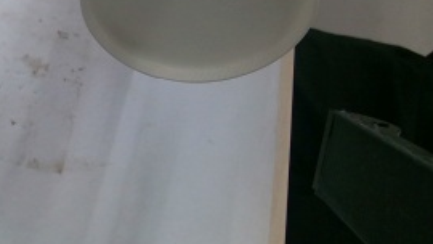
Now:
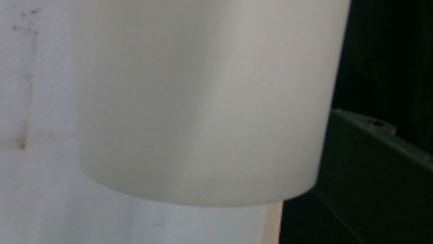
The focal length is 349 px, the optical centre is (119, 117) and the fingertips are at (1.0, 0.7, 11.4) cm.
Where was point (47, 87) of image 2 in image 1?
[85, 125]
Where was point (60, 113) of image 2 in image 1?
[93, 146]
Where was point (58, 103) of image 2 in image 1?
[93, 138]
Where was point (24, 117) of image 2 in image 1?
[64, 148]
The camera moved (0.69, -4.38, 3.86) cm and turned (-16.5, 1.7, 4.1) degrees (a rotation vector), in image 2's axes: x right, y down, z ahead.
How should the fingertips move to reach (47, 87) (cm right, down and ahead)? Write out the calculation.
In image 1: (85, 125)
Lens distortion: small
Without the rotation = (85, 125) rotated by (16.5, -1.7, -4.1) degrees = (70, 25)
Parallax in y = 25 - 87 = -62 px
Pixels from centre = 25 - 117 = -92 px
Depth = (focal length * move down - pixels from centre * move ahead) / parallax = (349 * (-4.38) - (-92) * 3.86) / (-62) = (-1528.62 - (-355.12)) / (-62) = -1173.5 / (-62) = 18.9 cm
Right of the camera = (x - centre x) * depth / focal length = (47 - 119) * 18.9 / 349 = -3.9 cm
Down from the camera = (y - centre y) * depth / focal length = (87 - 117) * 18.9 / 349 = -1.6 cm
Offset = (right, down, depth) - fingertips = (-3.9, -1.6, 18.9) - (1.0, 0.7, 11.4) = (-4.9, -2.3, 7.5) cm
Would closing now pinch that exact spot? no
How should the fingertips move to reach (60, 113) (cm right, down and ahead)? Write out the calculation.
In image 1: (93, 146)
Lens distortion: small
Without the rotation = (93, 146) rotated by (16.5, -1.7, -4.1) degrees = (80, 47)
Parallax in y = 47 - 113 = -66 px
Pixels from centre = 47 - 117 = -70 px
Depth = (focal length * move down - pixels from centre * move ahead) / parallax = (349 * (-4.38) - (-70) * 3.86) / (-66) = (-1528.62 - (-270.2)) / (-66) = -1258.42 / (-66) = 19.1 cm
Right of the camera = (x - centre x) * depth / focal length = (60 - 119) * 19.1 / 349 = -3.2 cm
Down from the camera = (y - centre y) * depth / focal length = (113 - 117) * 19.1 / 349 = -0.2 cm
Offset = (right, down, depth) - fingertips = (-3.2, -0.2, 19.1) - (1.0, 0.7, 11.4) = (-4.2, -0.9, 7.7) cm
Would closing now pinch that exact spot? no
